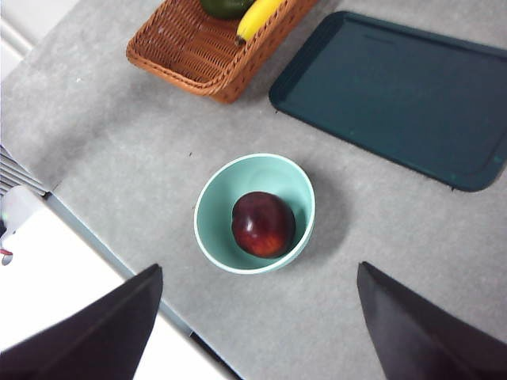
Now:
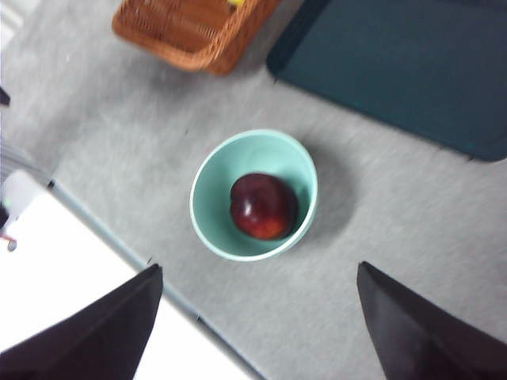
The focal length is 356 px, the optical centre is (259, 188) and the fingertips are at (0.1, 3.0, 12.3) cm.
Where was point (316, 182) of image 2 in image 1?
[314, 203]
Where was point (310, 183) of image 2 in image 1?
[308, 204]
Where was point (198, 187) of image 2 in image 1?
[202, 203]
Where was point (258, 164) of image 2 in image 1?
[260, 184]
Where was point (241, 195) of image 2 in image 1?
[243, 212]
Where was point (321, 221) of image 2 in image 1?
[316, 241]
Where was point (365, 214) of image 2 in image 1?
[357, 235]
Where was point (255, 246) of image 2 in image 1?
[254, 261]
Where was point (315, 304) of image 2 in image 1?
[309, 321]
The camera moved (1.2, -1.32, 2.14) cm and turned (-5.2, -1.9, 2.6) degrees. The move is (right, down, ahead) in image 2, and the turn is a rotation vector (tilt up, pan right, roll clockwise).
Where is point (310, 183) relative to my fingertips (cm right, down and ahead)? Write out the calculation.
In image 1: (308, 204)
Lens distortion: small
Without the rotation = (308, 204) rotated by (5.2, 1.9, -2.6) degrees = (320, 169)
Shift in y = 169 - 183 = -14 px
Pixels from centre = 169 - 188 = -19 px
Depth = (focal length · move down - pixels from centre · move ahead) / shift = (356 · (-1.32) - (-19) · 2.14) / (-14) = (-469.92 - (-40.66)) / (-14) = -429.26 / (-14) = 30.7 cm
Right of the camera = (x - centre x) · depth / focal length = (310 - 259) · 30.7 / 356 = 4.4 cm
Down from the camera = (y - centre y) · depth / focal length = (183 - 188) · 30.7 / 356 = -0.4 cm
Offset = (right, down, depth) - fingertips = (4.4, -0.4, 30.7) - (0.1, 3.0, 12.3) = (4.3, -3.4, 18.4) cm
Between the fingers? no
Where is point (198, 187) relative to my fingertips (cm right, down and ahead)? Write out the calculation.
In image 1: (202, 203)
Lens distortion: small
Without the rotation = (202, 203) rotated by (5.2, 1.9, -2.6) degrees = (214, 173)
Shift in x = 214 - 198 = 16 px
Pixels from centre = 214 - 259 = -45 px
Depth = (focal length · move right - pixels from centre · move ahead) / shift = (356 · 1.2 - (-45) · 2.14) / 16 = (427.2 - (-96.3)) / 16 = 523.5 / 16 = 32.7 cm
Right of the camera = (x - centre x) · depth / focal length = (198 - 259) · 32.7 / 356 = -5.6 cm
Down from the camera = (y - centre y) · depth / focal length = (187 - 188) · 32.7 / 356 = -0.1 cm
Offset = (right, down, depth) - fingertips = (-5.6, -0.1, 32.7) - (0.1, 3.0, 12.3) = (-5.7, -3.1, 20.4) cm
Between the fingers? no
